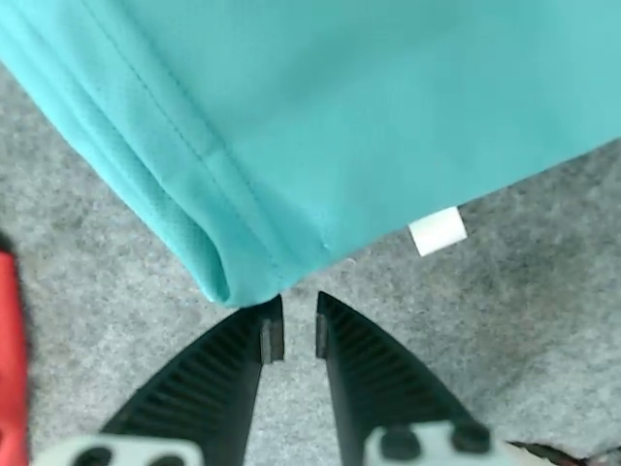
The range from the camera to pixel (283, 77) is 9.8 cm.
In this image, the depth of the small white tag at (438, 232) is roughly 12.8 cm.
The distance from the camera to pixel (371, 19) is 10.0 cm.
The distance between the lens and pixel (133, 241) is 12.0 cm.
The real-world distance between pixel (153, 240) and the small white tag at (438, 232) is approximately 8.0 cm.
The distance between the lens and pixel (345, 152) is 10.6 cm.
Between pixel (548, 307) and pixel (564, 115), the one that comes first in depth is pixel (564, 115).
